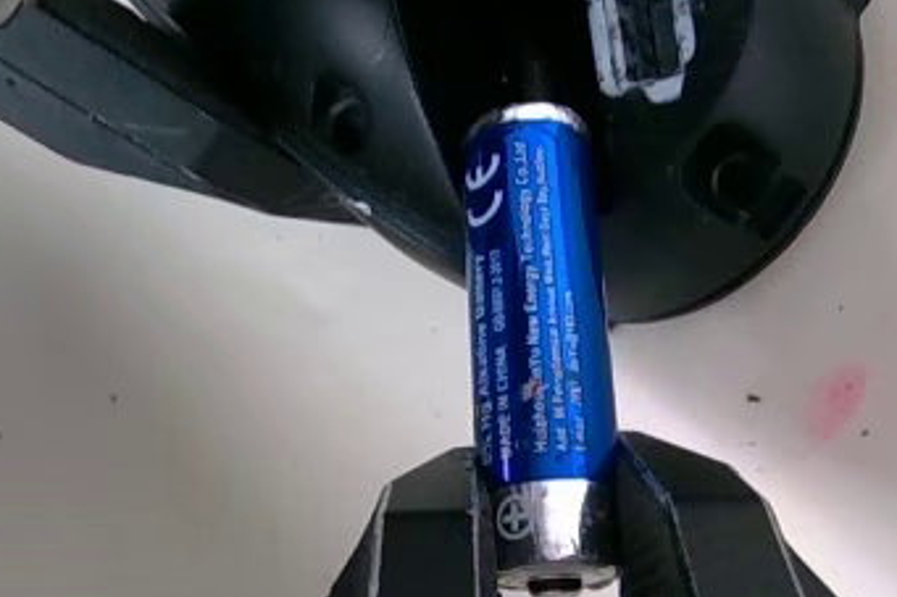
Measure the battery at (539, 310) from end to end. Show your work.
Real span ≈ 5.1 cm
Endpoints: (529, 103), (554, 594)
Span in pixels = √((554 - 529)² + (594 - 103)²) = 492 px
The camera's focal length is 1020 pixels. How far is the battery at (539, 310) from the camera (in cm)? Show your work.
Distance = focal length · real span / span in pixels = 1020 · 5.1 / 492 = 10.6 cm
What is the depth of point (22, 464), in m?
0.172
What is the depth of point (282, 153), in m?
0.123
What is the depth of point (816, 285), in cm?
12.0
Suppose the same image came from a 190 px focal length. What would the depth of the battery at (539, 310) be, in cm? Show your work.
Distance = focal length · real span / span in pixels = 190 · 5.1 / 492 = 2.0 cm
